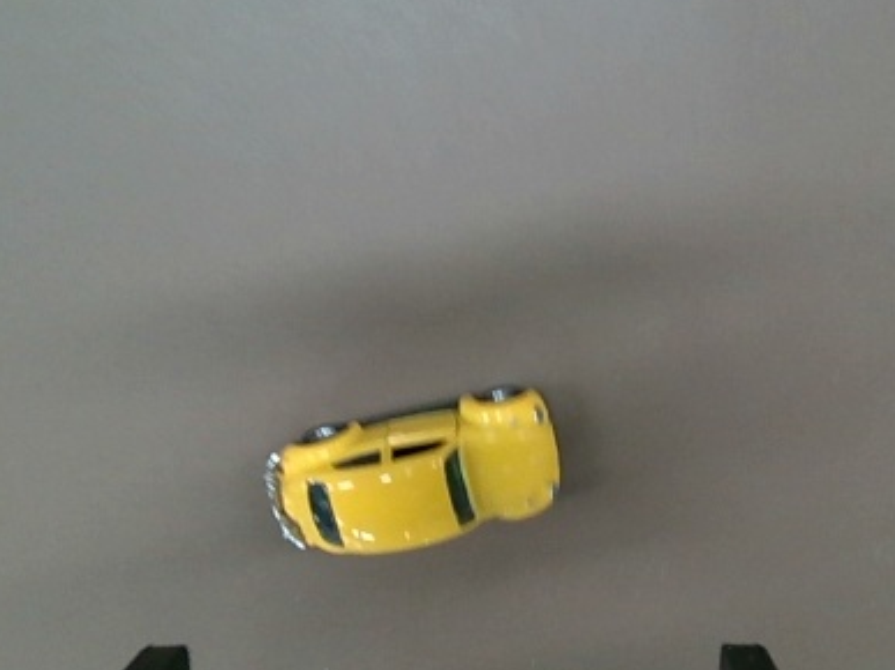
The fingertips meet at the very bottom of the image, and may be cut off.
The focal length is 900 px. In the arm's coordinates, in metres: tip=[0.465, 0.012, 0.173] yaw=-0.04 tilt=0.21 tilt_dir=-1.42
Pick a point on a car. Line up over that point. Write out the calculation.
Car: pixel (405, 479)
Going straight down, the gripper lands at: (465, 350)
Offset right in the picture ~ -0.022 m
Offset up in the picture ~ -0.036 m
Picture right, in the arm's axes = (cos(yaw), sin(yaw)) = (cos(-0.04), sin(-0.04)) = (0.999, -0.040)
Picture up, in the arm's axes = (-sin(yaw), cos(yaw)) = (0.040, 0.999)
Move = offset right * picture right + offset up * picture up = -0.022 * (0.999, -0.040) + (-0.036) * (0.040, 0.999) = (-0.023, -0.035) m
Goal = tip + move = (0.465, 0.012) + (-0.023, -0.035) = (0.442, -0.023) m
Length of the move = sqrt((-0.023)**2 + (-0.035)**2) = 0.042 m
Lined up already (within 0.02 m)? 0.042 >= 0.02, so no
